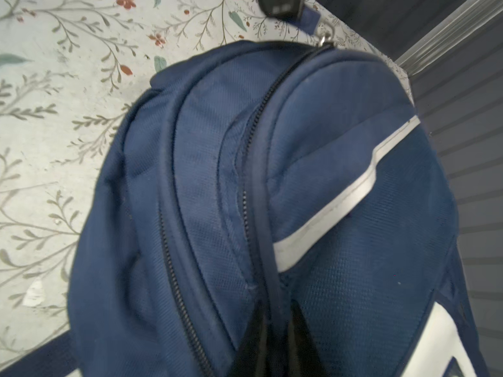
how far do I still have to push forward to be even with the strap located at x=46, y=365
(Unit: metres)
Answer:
0.013 m
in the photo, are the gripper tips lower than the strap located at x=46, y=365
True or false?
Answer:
false
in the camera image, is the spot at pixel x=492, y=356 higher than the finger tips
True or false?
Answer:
false
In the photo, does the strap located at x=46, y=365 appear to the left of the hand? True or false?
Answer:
true
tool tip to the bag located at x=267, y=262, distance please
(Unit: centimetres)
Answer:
2.7 cm
